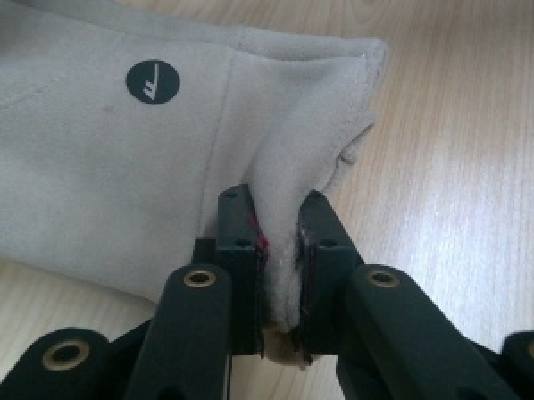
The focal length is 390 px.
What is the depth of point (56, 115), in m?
0.139
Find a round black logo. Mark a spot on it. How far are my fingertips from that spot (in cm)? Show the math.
Where the fingertips would meet: at (265, 231), depth ≈ 11.4 cm
Round black logo: at (152, 75), depth ≈ 15.1 cm
Ahead = object depth - fingertip depth = 15.1 - 11.4 = 3.7 cm
Right of the fingertips ≈ -4.1 cm
Down from the fingertips ≈ -5.8 cm
Distance = √(ahead² + right² + down²) = √(3.7² + (-4.1)² + (-5.8)²) = 8.0 cm
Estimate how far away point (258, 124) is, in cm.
12.8
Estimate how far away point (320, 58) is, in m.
0.141
